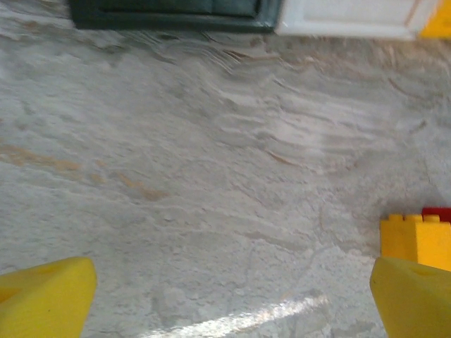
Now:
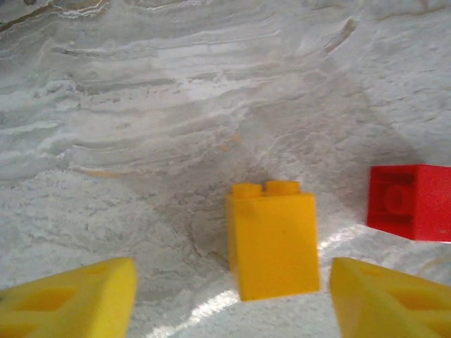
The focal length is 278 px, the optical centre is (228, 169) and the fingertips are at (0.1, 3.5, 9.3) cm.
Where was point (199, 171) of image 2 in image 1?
[333, 177]
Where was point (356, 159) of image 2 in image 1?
[415, 200]
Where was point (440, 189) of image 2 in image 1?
out of view
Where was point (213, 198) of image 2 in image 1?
[337, 196]
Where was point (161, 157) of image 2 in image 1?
[315, 161]
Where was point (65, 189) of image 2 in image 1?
[259, 162]
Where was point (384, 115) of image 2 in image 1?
[434, 179]
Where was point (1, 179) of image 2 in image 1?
[226, 143]
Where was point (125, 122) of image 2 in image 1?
[300, 134]
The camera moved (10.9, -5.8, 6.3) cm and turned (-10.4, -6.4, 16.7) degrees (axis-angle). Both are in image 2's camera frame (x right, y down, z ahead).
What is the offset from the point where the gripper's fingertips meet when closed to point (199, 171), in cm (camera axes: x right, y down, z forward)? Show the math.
Match in image 1: (333, 177)
Lens distortion: small
Corrected for the turn = (333, 177) rotated by (10.4, 6.4, -16.7) degrees = (363, 88)
Shift in x = 363 - 199 = 164 px
Pixels from centre = 363 - 228 = 135 px
Depth = (focal length * move right - pixels from centre * move ahead) / shift = (278 * 10.9 - 135 * 6.3) / 164 = (3030.2 - 850.5) / 164 = 2179.7 / 164 = 13.3 cm
Right of the camera = (x - centre x) * depth / focal length = (199 - 228) * 13.3 / 278 = -1.4 cm
Down from the camera = (y - centre y) * depth / focal length = (171 - 169) * 13.3 / 278 = 0.1 cm
From the fingertips = (right, down, depth) - fingertips = (-1.4, 0.1, 13.3) - (0.1, 3.5, 9.3) = (-1.5, -3.4, 4.0) cm
Between the fingers? no
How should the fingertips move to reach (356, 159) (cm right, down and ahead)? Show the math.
Match in image 1: (415, 200)
Lens distortion: small
Corrected for the turn = (415, 200) rotated by (10.4, 6.4, -16.7) degrees = (460, 85)
Shift in x = 460 - 356 = 104 px
Pixels from centre = 460 - 228 = 232 px
Depth = (focal length * move right - pixels from centre * move ahead) / shift = (278 * 10.9 - 232 * 6.3) / 104 = (3030.2 - 1461.6) / 104 = 1568.6 / 104 = 15.1 cm
Right of the camera = (x - centre x) * depth / focal length = (356 - 228) * 15.1 / 278 = 7.0 cm
Down from the camera = (y - centre y) * depth / focal length = (159 - 169) * 15.1 / 278 = -0.5 cm
From the fingertips = (right, down, depth) - fingertips = (7.0, -0.5, 15.1) - (0.1, 3.5, 9.3) = (6.9, -4.0, 5.8) cm
Between the fingers? no
